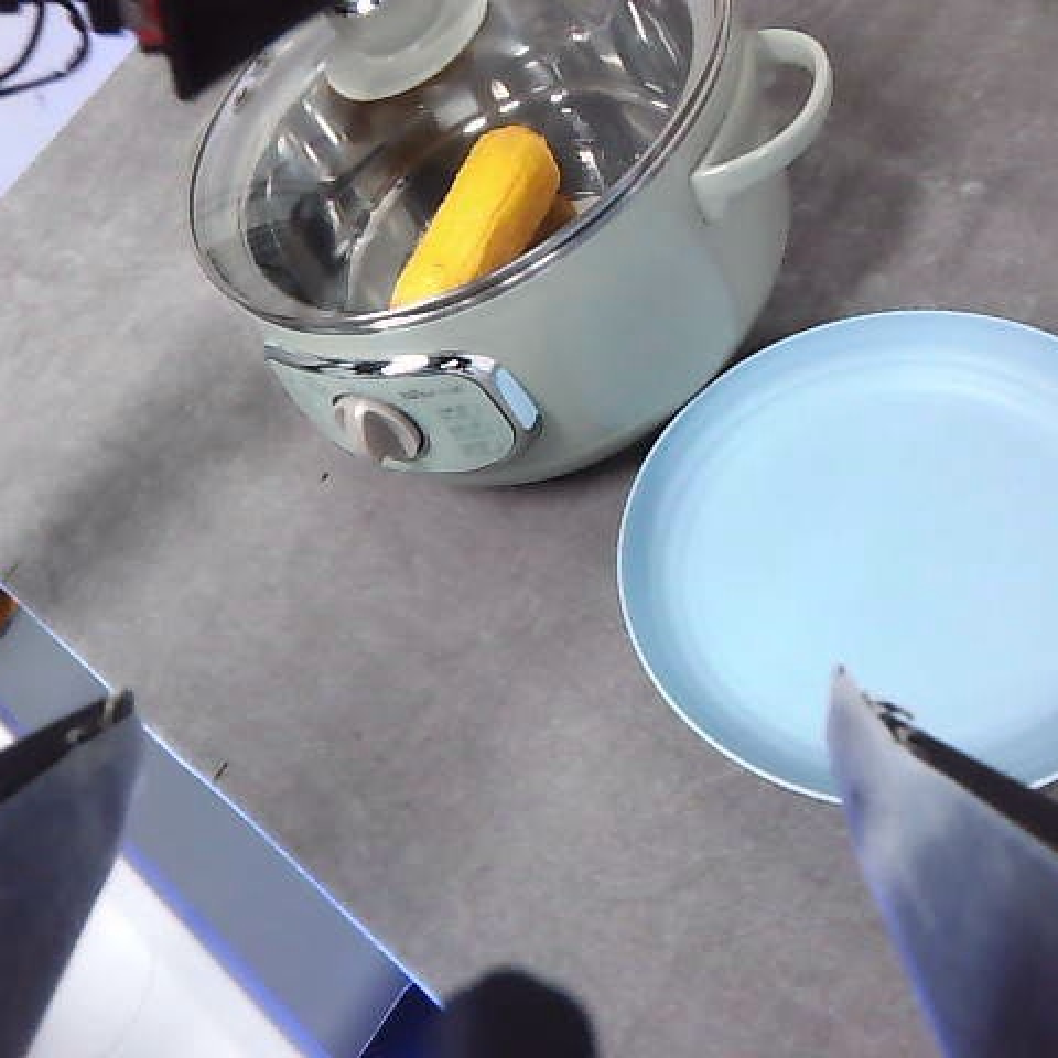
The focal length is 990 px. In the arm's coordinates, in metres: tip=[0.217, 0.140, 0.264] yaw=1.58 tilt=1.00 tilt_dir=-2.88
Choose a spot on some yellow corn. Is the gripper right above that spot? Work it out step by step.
Yellow corn: pixel (477, 210)
Going straight down, the gripper lands at: (757, 1001)
Offset right in the picture ≈ -0.067 m
Offset up in the picture ≈ 0.311 m
Picture right, in the arm's axes = (cos(yaw), sin(yaw)) = (cos(1.58), sin(1.58)) = (-0.009, 1.000)
Picture up, in the arm's axes = (-sin(yaw), cos(yaw)) = (-1.000, -0.009)
Move = offset right * picture right + offset up * picture up = -0.067 * (-0.009, 1.000) + 0.311 * (-1.000, -0.009) = (-0.310, -0.070) m
Target = tip + move = (0.217, 0.140) + (-0.310, -0.070) = (-0.093, 0.070) m
Length of the move = sqrt((-0.310)^2 + (-0.070)^2) = 0.318 m
Lined up (within 0.02 m)? 0.318 >= 0.02, so no
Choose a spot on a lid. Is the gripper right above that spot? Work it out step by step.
Lid: pixel (609, 89)
Going straight down, the gripper lands at: (757, 1001)
Offset right in the picture ≈ -0.005 m
Offset up in the picture ≈ 0.384 m
Picture right, in the arm's axes = (cos(yaw), sin(yaw)) = (cos(1.58), sin(1.58)) = (-0.009, 1.000)
Picture up, in the arm's axes = (-sin(yaw), cos(yaw)) = (-1.000, -0.009)
Move = offset right * picture right + offset up * picture up = -0.005 * (-0.009, 1.000) + 0.384 * (-1.000, -0.009) = (-0.384, -0.008) m
Target = tip + move = (0.217, 0.140) + (-0.384, -0.008) = (-0.167, 0.132) m
Length of the move = sqrt((-0.384)^2 + (-0.008)^2) = 0.384 m
Lined up (within 0.02 m)? 0.384 >= 0.02, so no
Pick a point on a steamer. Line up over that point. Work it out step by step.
Steamer: pixel (631, 331)
Going straight down, the gripper lands at: (757, 1001)
Offset right in the picture ≈ -0.004 m
Offset up in the picture ≈ 0.221 m
Picture right, in the arm's axes = (cos(yaw), sin(yaw)) = (cos(1.58), sin(1.58)) = (-0.009, 1.000)
Picture up, in the arm's axes = (-sin(yaw), cos(yaw)) = (-1.000, -0.009)
Move = offset right * picture right + offset up * picture up = -0.004 * (-0.009, 1.000) + 0.221 * (-1.000, -0.009) = (-0.221, -0.006) m
Target = tip + move = (0.217, 0.140) + (-0.221, -0.006) = (-0.004, 0.134) m
Length of the move = sqrt((-0.221)^2 + (-0.006)^2) = 0.221 m
Lined up to begin with (within 0.02 m)? 0.221 >= 0.02, so no
